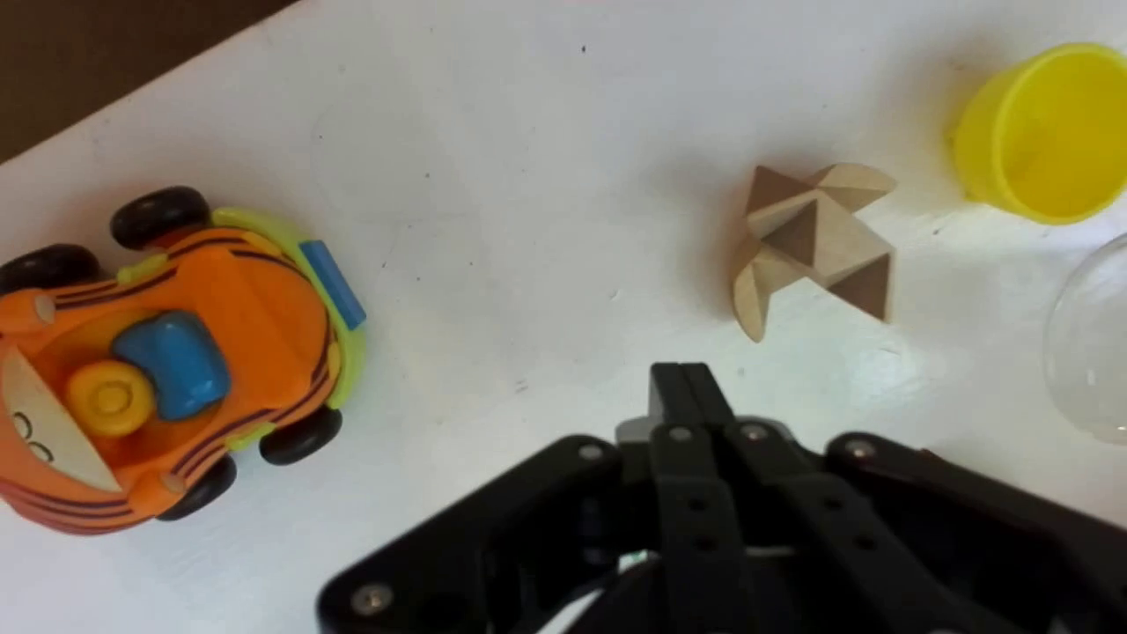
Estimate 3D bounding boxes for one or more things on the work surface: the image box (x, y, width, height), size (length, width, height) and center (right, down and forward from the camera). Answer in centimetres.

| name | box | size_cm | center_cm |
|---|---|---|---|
| wooden geometric block | [733, 164, 162, 178] | [5.7, 5.6, 4.3] | [8.7, -2.5, 23.0] |

